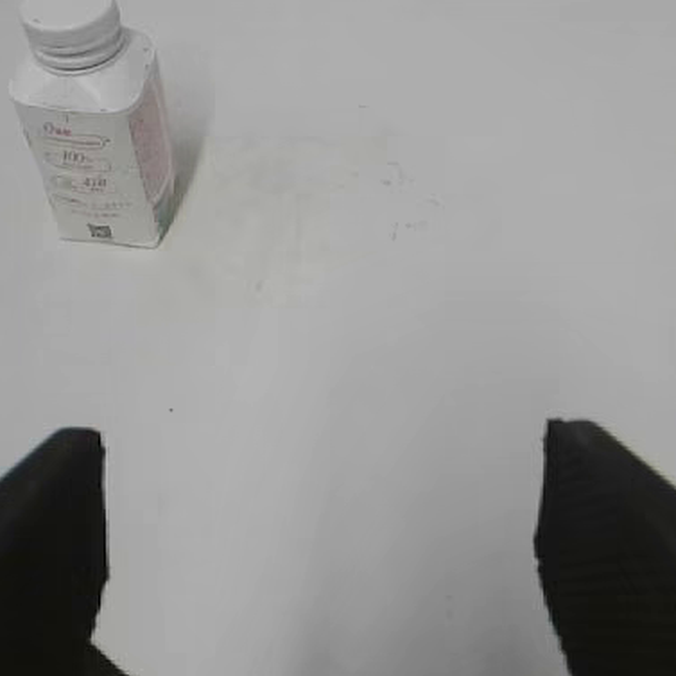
Q1. Imagine arms parked at each side of the frame. Which arm, right or left, would need to stretch less to reach the bottle at pixel (88, 99)?
A1. Left.

Q2. Would the cap at pixel (69, 15) be left of centre in a horizontally flipped copy of this image?
A2. No.

